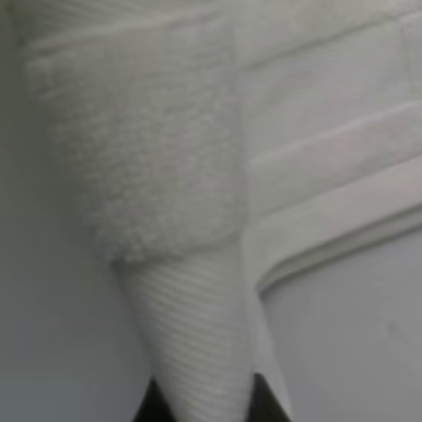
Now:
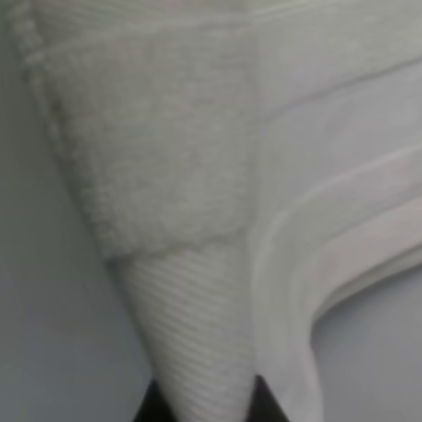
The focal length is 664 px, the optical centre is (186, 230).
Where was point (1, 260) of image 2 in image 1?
out of view
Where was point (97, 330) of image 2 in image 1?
out of view
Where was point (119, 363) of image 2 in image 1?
out of view
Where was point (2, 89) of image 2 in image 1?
out of view
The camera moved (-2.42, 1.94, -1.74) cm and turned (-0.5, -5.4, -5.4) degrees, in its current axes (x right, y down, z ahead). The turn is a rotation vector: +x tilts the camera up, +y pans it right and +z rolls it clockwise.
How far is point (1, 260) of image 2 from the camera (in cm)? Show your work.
Same point in image 1: out of view, so can't triangulate
Depth by eye ≈ 24.5 cm
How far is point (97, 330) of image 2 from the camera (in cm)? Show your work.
Same point in image 1: out of view, so can't triangulate
Depth by eye ≈ 25.8 cm
